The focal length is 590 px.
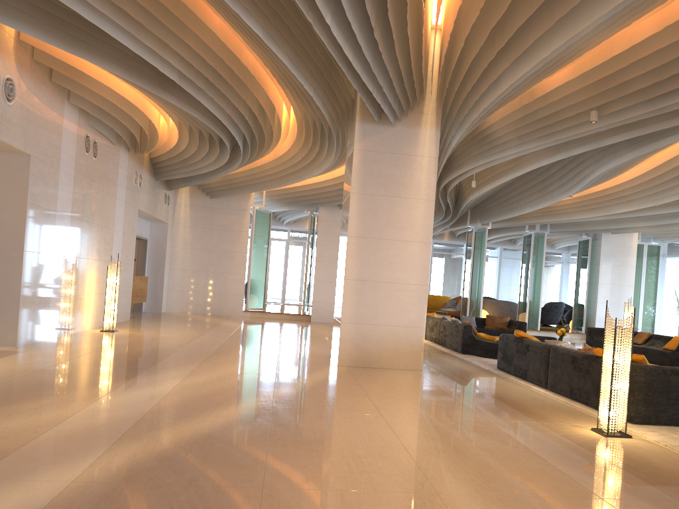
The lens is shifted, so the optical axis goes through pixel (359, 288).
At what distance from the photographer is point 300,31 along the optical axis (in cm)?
634

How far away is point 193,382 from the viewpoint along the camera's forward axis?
20.6ft

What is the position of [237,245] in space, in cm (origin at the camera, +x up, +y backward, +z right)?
(131, -1796, -373)

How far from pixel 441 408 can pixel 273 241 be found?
2033 centimetres

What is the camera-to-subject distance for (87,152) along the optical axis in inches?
399

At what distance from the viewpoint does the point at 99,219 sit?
1099 centimetres

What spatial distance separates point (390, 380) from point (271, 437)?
3.30 metres

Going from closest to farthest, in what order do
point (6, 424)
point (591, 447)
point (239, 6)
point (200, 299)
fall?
1. point (6, 424)
2. point (591, 447)
3. point (239, 6)
4. point (200, 299)

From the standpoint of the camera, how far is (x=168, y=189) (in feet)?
55.3

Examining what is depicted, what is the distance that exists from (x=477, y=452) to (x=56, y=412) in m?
3.24

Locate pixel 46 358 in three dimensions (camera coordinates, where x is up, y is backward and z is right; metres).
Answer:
(-0.85, -7.17, -3.83)

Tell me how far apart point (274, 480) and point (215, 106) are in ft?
21.6

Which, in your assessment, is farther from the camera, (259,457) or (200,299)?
(200,299)

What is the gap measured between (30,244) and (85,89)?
2.66 meters

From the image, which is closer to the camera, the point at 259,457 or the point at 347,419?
the point at 259,457

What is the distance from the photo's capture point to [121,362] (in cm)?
725

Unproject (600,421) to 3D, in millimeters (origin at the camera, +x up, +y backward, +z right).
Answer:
(-1318, -5835, 2387)

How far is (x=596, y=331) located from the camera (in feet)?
48.8

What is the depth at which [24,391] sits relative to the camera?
17.1 feet

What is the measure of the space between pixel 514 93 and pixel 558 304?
16.3 m

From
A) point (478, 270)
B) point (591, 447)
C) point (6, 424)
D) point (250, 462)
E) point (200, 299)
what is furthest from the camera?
point (478, 270)

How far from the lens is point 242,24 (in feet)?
19.3

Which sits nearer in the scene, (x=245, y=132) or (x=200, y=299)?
(x=245, y=132)
